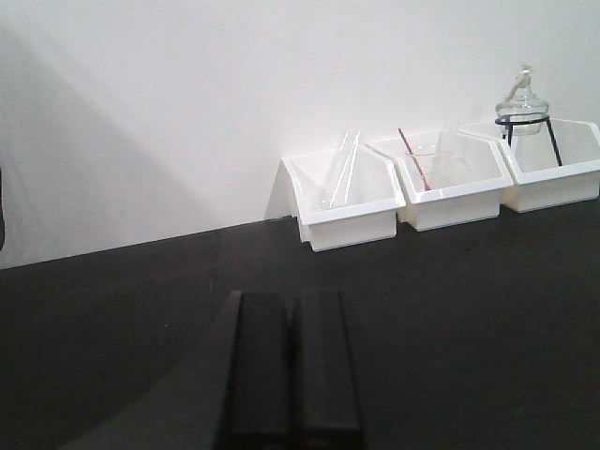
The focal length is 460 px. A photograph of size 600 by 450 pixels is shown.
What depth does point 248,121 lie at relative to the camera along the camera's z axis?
828 mm

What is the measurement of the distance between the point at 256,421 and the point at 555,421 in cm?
33.3

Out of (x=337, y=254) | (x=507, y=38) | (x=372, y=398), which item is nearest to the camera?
(x=372, y=398)

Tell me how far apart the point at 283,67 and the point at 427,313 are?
1.664 ft

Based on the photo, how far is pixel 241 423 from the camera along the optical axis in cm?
7.4

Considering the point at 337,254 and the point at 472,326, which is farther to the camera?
the point at 337,254

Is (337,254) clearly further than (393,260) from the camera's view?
Yes

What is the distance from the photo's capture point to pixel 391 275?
1.878 feet

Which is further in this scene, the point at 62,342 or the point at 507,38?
the point at 507,38

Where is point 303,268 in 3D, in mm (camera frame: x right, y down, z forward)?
(18, 89, 633)

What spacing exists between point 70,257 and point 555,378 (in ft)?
2.527

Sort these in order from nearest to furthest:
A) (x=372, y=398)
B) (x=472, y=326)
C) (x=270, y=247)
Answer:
(x=372, y=398), (x=472, y=326), (x=270, y=247)

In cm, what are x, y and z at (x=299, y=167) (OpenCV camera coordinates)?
(1.8, -6.7, 85.0)

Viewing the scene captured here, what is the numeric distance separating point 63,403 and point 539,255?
0.543 m

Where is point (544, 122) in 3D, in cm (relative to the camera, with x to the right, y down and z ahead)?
(40.6, -13.0, 74.5)

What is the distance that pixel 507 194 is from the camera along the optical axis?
71.7 centimetres

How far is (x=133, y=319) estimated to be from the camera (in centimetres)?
57.1

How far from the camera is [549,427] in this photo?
0.317 m

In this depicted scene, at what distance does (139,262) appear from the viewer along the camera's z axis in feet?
2.481

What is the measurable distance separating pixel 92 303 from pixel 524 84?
0.720 meters

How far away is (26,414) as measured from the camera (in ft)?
1.387

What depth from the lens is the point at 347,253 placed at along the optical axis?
659 millimetres

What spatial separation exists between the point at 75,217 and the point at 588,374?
2.567ft
